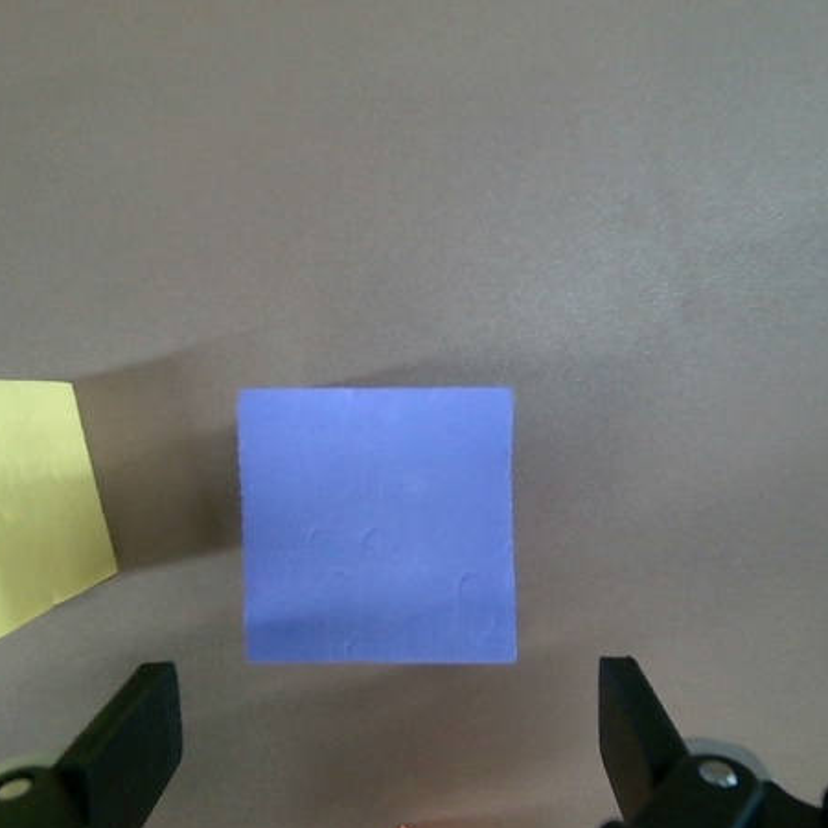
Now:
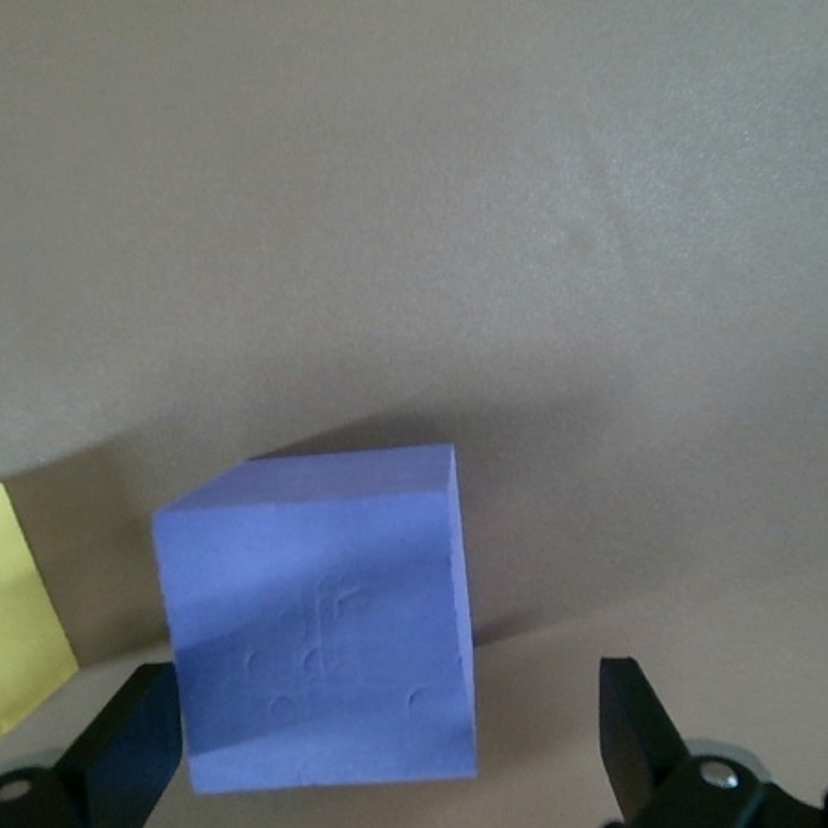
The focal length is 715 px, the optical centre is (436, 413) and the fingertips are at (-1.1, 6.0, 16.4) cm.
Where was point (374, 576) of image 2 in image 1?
[438, 463]
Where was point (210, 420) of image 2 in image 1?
[276, 344]
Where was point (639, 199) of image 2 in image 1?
[690, 184]
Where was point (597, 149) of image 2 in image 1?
[657, 137]
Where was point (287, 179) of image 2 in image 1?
[376, 132]
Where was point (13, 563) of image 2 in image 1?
[74, 458]
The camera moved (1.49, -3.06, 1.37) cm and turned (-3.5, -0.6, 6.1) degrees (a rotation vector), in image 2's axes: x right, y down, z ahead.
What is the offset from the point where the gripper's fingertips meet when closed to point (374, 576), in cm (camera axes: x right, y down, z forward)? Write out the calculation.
Same point in image 1: (438, 463)
Lens distortion: small
Corrected for the turn = (438, 463) rotated by (3.5, 0.6, -6.1) degrees = (448, 418)
Parallax in y = 418 − 576 = -158 px
Pixels from centre = 418 − 413 = 5 px
Depth = (focal length × move down − pixels from centre × move ahead) / parallax = (715 × (-3.06) − 5 × 1.37) / (-158) = (-2187.9 − 6.85) / (-158) = -2194.75 / (-158) = 13.9 cm
Right of the camera = (x − centre x) × depth / focal length = (374 − 436) × 13.9 / 715 = -1.2 cm
Down from the camera = (y − centre y) × depth / focal length = (576 − 413) × 13.9 / 715 = 3.2 cm
From the fingertips = (right, down, depth) − fingertips = (-1.2, 3.2, 13.9) − (-1.1, 6.0, 16.4) = (-0.1, -2.8, -2.5) cm
Is that point where the fingertips would close? no
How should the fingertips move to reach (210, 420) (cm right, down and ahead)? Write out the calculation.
Same point in image 1: (276, 344)
Lens distortion: small
Corrected for the turn = (276, 344) rotated by (3.5, 0.6, -6.1) degrees = (274, 317)
Parallax in y = 317 − 420 = -103 px
Pixels from centre = 317 − 413 = -96 px
Depth = (focal length × move down − pixels from centre × move ahead) / parallax = (715 × (-3.06) − (-96) × 1.37) / (-103) = (-2187.9 − (-131.52)) / (-103) = -2056.38 / (-103) = 20.0 cm
Right of the camera = (x − centre x) × depth / focal length = (210 − 436) × 20.0 / 715 = -6.3 cm
Down from the camera = (y − centre y) × depth / focal length = (420 − 413) × 20.0 / 715 = 0.2 cm
From the fingertips = (right, down, depth) − fingertips = (-6.3, 0.2, 20.0) − (-1.1, 6.0, 16.4) = (-5.2, -5.8, 3.6) cm
Is that point where the fingertips would close? no
